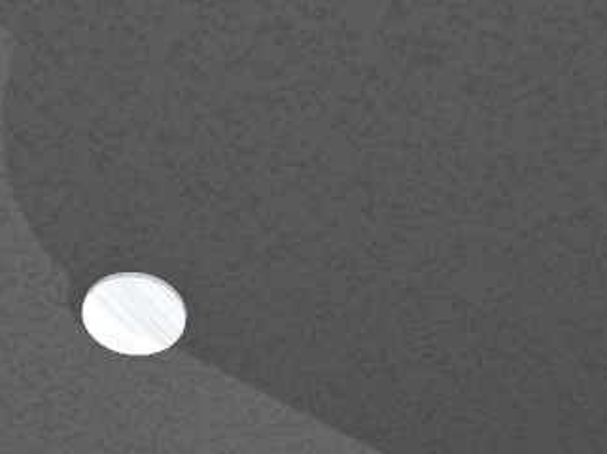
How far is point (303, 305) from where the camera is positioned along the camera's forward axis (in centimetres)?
16.0

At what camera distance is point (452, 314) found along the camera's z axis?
0.163 metres

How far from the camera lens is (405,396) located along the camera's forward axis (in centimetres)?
17.7

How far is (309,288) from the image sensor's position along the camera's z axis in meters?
0.157

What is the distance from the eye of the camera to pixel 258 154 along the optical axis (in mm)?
139

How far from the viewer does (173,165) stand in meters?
0.139

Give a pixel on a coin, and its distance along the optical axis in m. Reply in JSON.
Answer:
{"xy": [133, 313], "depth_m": 0.156}

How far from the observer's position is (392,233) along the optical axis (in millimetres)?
150
